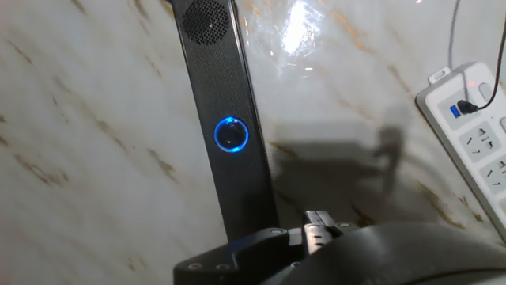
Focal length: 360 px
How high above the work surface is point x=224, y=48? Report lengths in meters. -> It's 0.055 meters up.
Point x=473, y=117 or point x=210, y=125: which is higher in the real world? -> Point x=210, y=125 is higher.
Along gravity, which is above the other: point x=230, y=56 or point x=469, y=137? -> Point x=230, y=56 is higher.
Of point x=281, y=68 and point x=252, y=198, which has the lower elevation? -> Point x=281, y=68 is lower.
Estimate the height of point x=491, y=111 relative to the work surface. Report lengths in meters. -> It's 0.031 meters up.
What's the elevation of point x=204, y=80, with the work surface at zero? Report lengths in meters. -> It's 0.055 meters up.
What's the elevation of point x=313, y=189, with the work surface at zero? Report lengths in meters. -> Its height is 0.000 meters.
